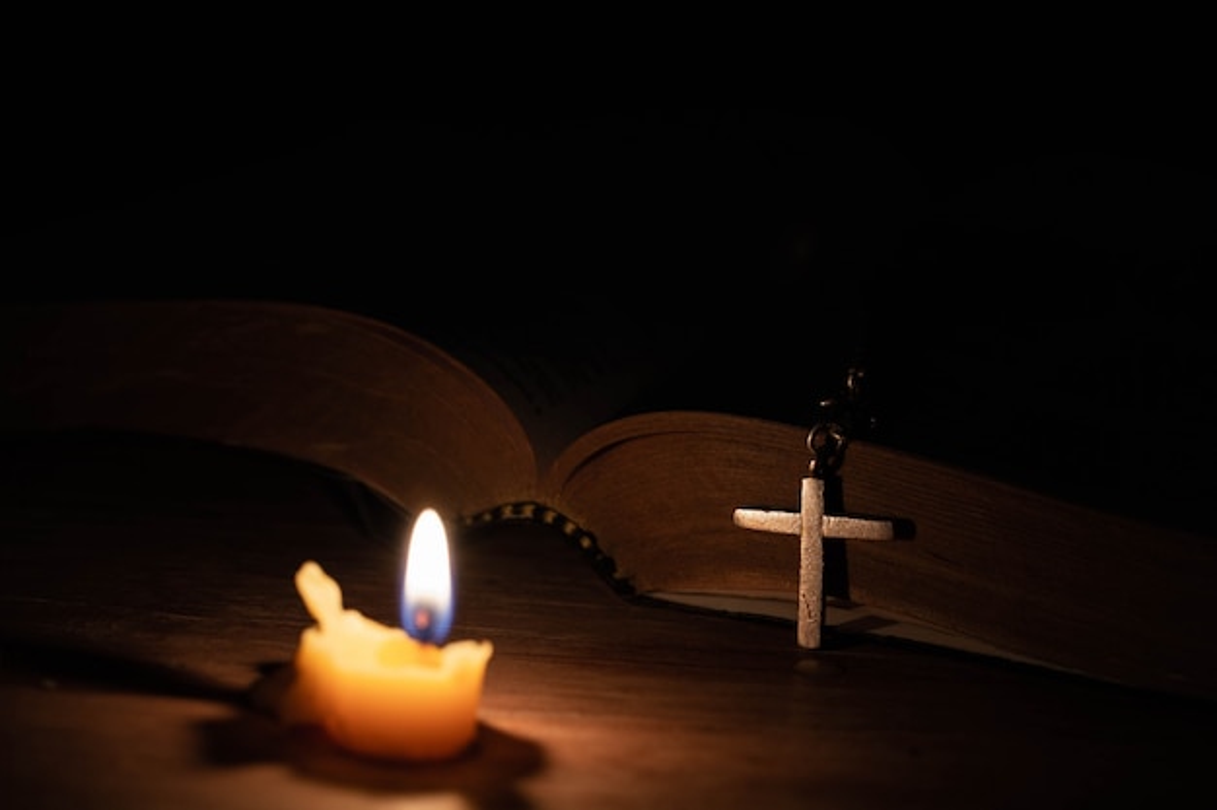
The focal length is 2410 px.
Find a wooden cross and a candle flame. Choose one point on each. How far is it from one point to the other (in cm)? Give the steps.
Wooden cross: at (813, 546), depth ~ 42.4 cm
Candle flame: at (428, 581), depth ~ 36.6 cm
Gap across the image ~ 6.3 cm
Depth gap = 42.4 - 36.6 = 5.8 cm
Straight-line distance = sqrt(gap across the image**2 + depth gap**2) = sqrt(6.3**2 + 5.8**2) = 8.6 cm
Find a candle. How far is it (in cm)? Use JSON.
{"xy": [389, 663], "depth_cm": 35.9}
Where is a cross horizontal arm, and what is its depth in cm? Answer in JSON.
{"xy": [827, 525], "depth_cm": 42.3}
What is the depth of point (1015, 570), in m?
0.419
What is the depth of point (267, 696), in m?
0.372
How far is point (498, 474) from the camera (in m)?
0.474
